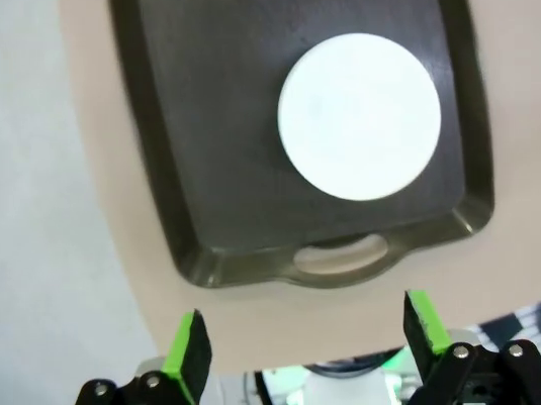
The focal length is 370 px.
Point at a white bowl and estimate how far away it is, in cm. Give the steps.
Pixel: (359, 112)
Edge pixels: (302, 174), (417, 59)
Size in the image = √((417 - 302)² + (174 - 59)²) = 163 px
Actual size ≈ 11.3 cm
Depth = focal length × actual size / size in the image = 370 × 11.3 / 163 = 25.7 cm
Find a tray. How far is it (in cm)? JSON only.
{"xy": [210, 40], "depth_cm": 28.0}
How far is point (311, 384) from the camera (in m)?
0.494
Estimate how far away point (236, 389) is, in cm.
54.5
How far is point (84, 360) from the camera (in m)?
0.431
